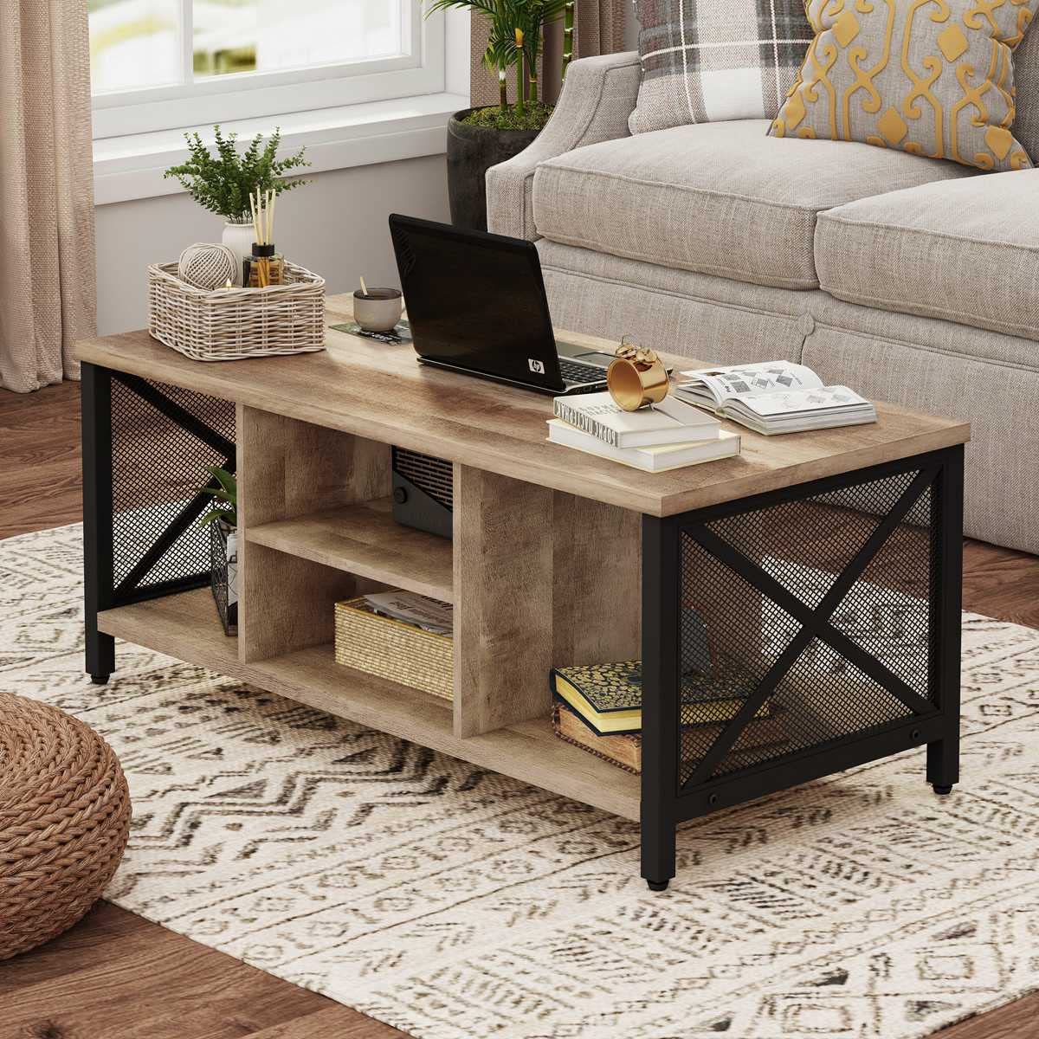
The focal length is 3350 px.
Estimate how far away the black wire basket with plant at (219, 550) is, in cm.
444.0
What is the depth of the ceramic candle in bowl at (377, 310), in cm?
452.2
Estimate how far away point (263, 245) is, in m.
4.391
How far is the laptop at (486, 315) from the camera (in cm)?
401.8
